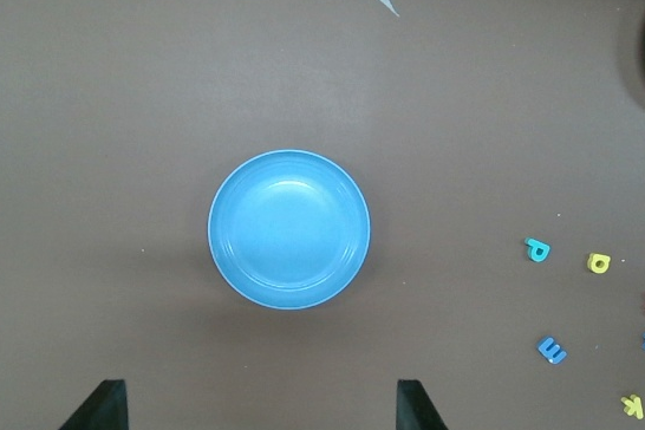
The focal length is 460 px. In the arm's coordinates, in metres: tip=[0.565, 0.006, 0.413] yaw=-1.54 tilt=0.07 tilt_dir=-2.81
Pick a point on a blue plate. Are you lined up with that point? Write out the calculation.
Blue plate: pixel (290, 216)
Where the gripper would land: (277, 216)
Gap right in the image: about 0.016 m
Gap up in the image: about -0.001 m
Image right, in the arm's axes = (cos(yaw), sin(yaw)) = (cos(-1.54), sin(-1.54)) = (0.031, -1.000)
Image up, in the arm's axes = (-sin(yaw), cos(yaw)) = (1.000, 0.031)
Move = gap right * image right + gap up * image up = 0.016 * (0.031, -1.000) + (-0.001) * (1.000, 0.031) = (-0.001, -0.016) m
Goal = tip + move = (0.565, 0.006) + (-0.001, -0.016) = (0.564, -0.010) m
Length of the move = sqrt((-0.001)^2 + (-0.016)^2) = 0.016 m
Lined up (within 0.02 m)? 0.016 < 0.02, so yes
